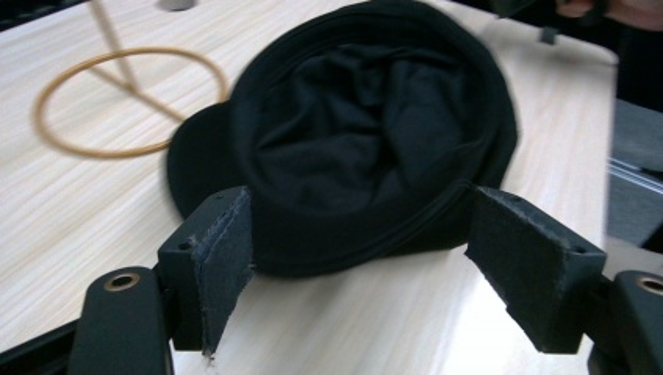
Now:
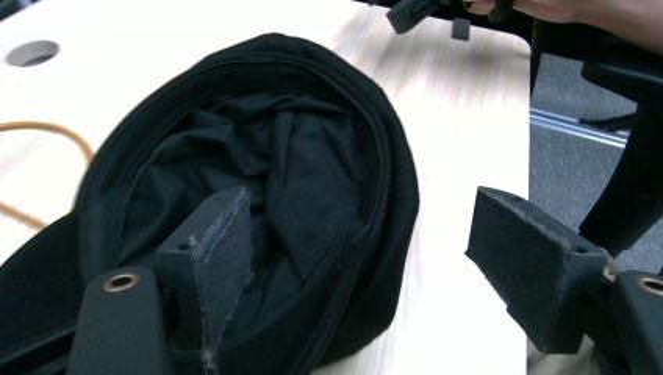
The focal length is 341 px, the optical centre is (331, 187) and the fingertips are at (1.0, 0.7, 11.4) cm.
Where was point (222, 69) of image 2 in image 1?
[355, 17]
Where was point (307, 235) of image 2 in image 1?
[418, 150]
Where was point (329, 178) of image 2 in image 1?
[439, 112]
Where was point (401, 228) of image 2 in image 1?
[504, 153]
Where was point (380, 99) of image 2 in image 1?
[488, 57]
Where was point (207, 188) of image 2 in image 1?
[328, 109]
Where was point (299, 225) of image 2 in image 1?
[411, 143]
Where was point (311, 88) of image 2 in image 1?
[426, 44]
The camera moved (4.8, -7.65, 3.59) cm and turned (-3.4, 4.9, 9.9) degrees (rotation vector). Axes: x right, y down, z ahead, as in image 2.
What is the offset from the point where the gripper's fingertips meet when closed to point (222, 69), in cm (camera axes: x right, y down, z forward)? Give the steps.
Match in image 1: (355, 17)
Lens distortion: small
With the camera's turn undone = (355, 17) rotated by (3.4, -4.9, -9.9) degrees = (294, -8)
Disparity in y = -8 − 69 = -77 px
Pixels from centre = -8 − 187 = -195 px
Depth = (focal length × move down − pixels from centre × move ahead) ÷ disparity = (341 × (-7.65) − (-195) × 3.59) ÷ (-77) = (-2608.65 − (-700.05)) ÷ (-77) = -1908.6 ÷ (-77) = 24.8 cm
Right of the camera = (x − centre x) × depth ÷ focal length = (222 − 331) × 24.8 ÷ 341 = -7.9 cm
Down from the camera = (y − centre y) × depth ÷ focal length = (69 − 187) × 24.8 ÷ 341 = -8.6 cm
Offset = (right, down, depth) − fingertips = (-7.9, -8.6, 24.8) − (1.0, 0.7, 11.4) = (-8.9, -9.3, 13.4) cm
Would closing now pinch that exact spot? no
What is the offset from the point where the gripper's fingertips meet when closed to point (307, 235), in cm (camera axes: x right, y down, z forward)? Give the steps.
Match in image 1: (418, 150)
Lens distortion: small
With the camera's turn undone = (418, 150) rotated by (3.4, -4.9, -9.9) degrees = (379, 118)
Disparity in y = 118 − 235 = -117 px
Pixels from centre = 118 − 187 = -69 px
Depth = (focal length × move down − pixels from centre × move ahead) ÷ disparity = (341 × (-7.65) − (-69) × 3.59) ÷ (-117) = (-2608.65 − (-247.71)) ÷ (-117) = -2360.94 ÷ (-117) = 20.2 cm
Right of the camera = (x − centre x) × depth ÷ focal length = (307 − 331) × 20.2 ÷ 341 = -1.4 cm
Down from the camera = (y − centre y) × depth ÷ focal length = (235 − 187) × 20.2 ÷ 341 = 2.8 cm
Offset = (right, down, depth) − fingertips = (-1.4, 2.8, 20.2) − (1.0, 0.7, 11.4) = (-2.4, 2.1, 8.8) cm
Would closing now pinch that exact spot? no
